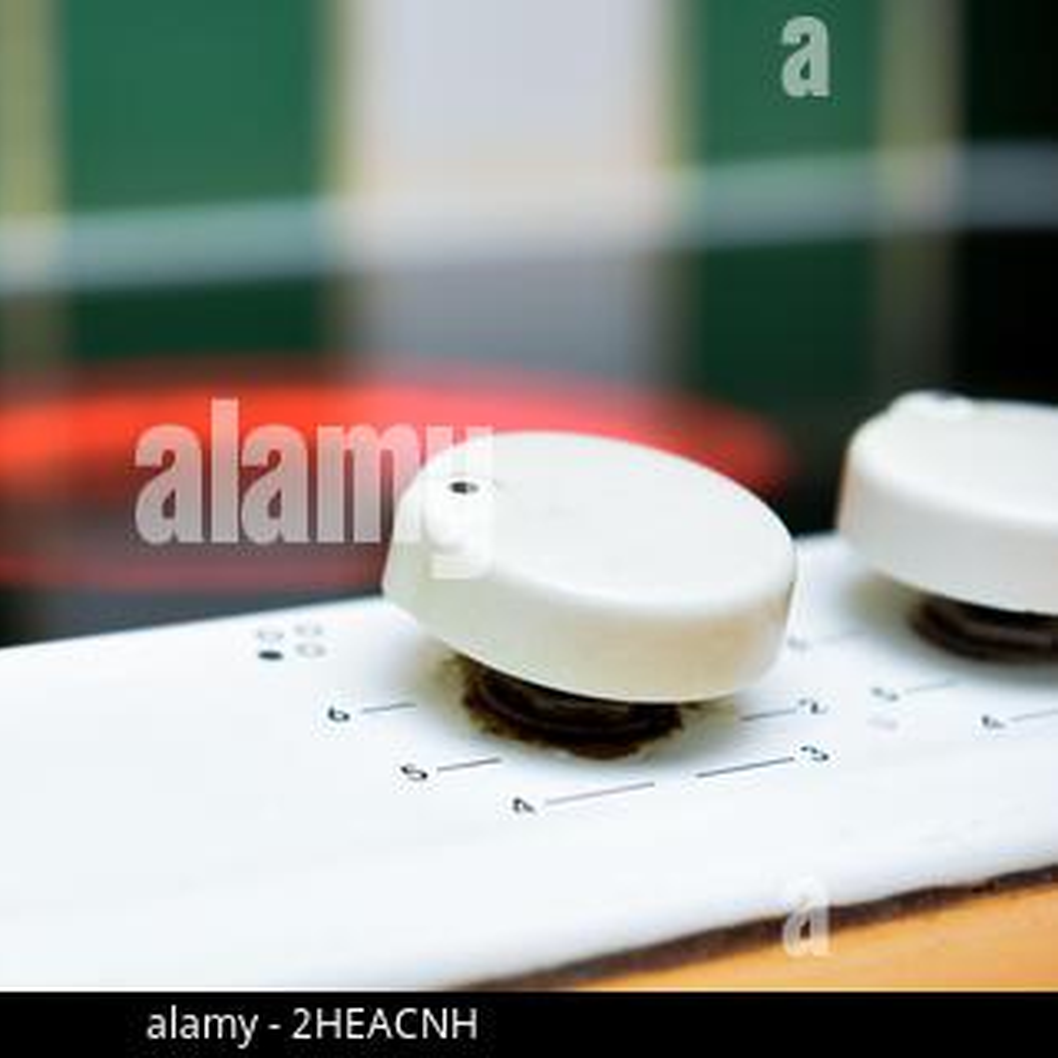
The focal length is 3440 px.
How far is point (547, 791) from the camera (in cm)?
36.6
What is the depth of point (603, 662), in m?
0.35
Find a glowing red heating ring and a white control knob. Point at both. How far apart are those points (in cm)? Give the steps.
Glowing red heating ring: pixel (97, 444), depth ≈ 56.1 cm
White control knob: pixel (593, 567), depth ≈ 35.7 cm
Gap across the image ≈ 6.7 cm
Depth gap = 56.1 − 35.7 = 20.4 cm
Total distance = √(gap across the image² + depth gap²) = √(6.7² + 20.4²) = 21.5 cm
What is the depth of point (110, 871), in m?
0.35
